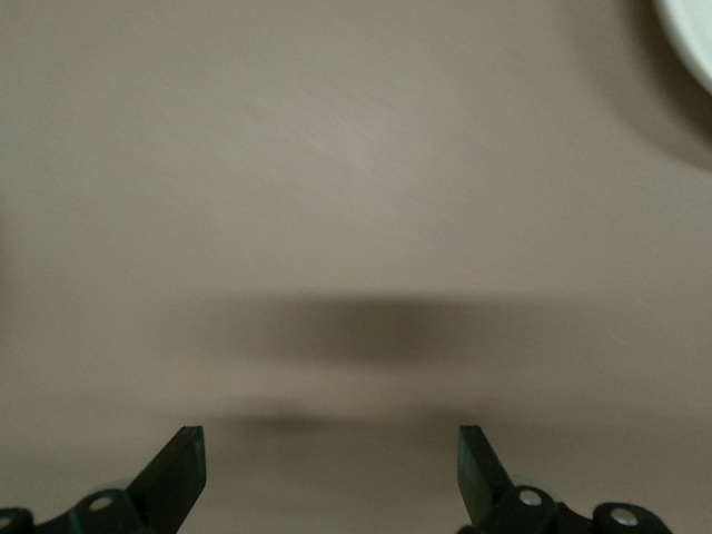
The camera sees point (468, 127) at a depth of 19.2 cm.
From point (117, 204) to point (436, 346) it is 16.3 cm.
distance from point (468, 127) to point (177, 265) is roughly 14.7 cm
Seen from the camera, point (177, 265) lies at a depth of 20.1 cm.
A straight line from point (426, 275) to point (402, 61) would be 9.6 cm long.
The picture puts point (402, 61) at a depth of 19.0 cm.
